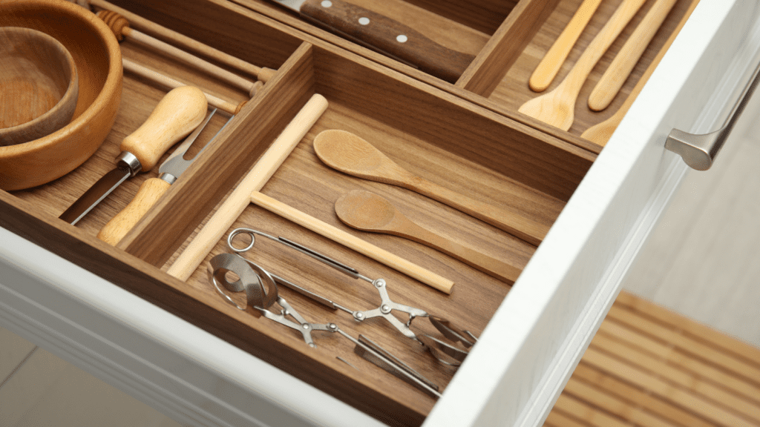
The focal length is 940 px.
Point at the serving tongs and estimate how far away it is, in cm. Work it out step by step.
Location: (270, 297)
Edges: (211, 263), (439, 393)
Span in the image = sqrt((439 - 211)**2 + (393 - 263)**2) = 262 px
Real span ~ 18.1 cm
Depth = focal length * real span / span in the image = 940 * 18.1 / 262 = 64.9 cm
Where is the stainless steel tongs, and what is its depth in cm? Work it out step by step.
Location: (380, 311)
Edges: (229, 234), (467, 350)
Span in the image = sqrt((467 - 229)**2 + (350 - 234)**2) = 265 px
Real span ~ 18.4 cm
Depth = focal length * real span / span in the image = 940 * 18.4 / 265 = 65.3 cm
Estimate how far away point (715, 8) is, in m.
0.61
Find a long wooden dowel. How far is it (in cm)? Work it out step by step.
Location: (352, 242)
Edges: (250, 194), (450, 288)
Span in the image = sqrt((450 - 250)**2 + (288 - 194)**2) = 221 px
Real span ~ 16.5 cm
Depth = focal length * real span / span in the image = 940 * 16.5 / 221 = 70.2 cm
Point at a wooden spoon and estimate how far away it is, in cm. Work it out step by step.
Location: (391, 173)
Edges: (314, 139), (542, 237)
Span in the image = sqrt((542 - 314)**2 + (237 - 139)**2) = 248 px
Real span ~ 19.5 cm
Depth = focal length * real span / span in the image = 940 * 19.5 / 248 = 73.9 cm
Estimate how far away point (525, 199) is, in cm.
73.7
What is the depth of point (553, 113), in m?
0.77
